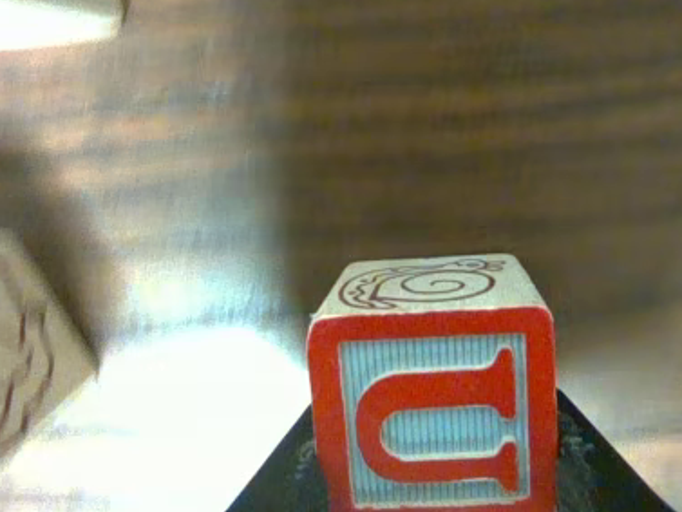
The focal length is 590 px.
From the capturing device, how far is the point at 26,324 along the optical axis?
0.332ft

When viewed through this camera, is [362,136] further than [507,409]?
Yes

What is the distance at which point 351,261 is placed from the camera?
0.101m

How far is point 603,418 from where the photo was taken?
103 mm

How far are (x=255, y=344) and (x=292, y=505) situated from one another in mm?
43

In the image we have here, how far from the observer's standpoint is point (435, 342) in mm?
71

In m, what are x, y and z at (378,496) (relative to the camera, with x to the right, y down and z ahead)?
(0.005, 0.031, 0.076)

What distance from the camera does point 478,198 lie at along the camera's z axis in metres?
0.095

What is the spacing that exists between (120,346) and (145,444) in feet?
0.064

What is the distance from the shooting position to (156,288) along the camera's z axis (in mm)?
106

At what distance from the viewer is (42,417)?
0.097 meters

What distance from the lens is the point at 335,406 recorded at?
0.248ft

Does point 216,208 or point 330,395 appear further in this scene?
point 216,208

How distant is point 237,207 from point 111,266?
25 millimetres

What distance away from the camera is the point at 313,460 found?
0.252 ft

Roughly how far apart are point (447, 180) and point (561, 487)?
0.049 m

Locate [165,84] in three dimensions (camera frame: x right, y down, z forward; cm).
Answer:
(-2.7, -2.7, 9.6)

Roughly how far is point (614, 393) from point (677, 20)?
0.211 feet

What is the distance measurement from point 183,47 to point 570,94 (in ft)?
0.202

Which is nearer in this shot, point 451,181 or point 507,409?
point 507,409

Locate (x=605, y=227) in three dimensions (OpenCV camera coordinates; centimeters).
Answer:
(4.4, -0.5, 9.4)
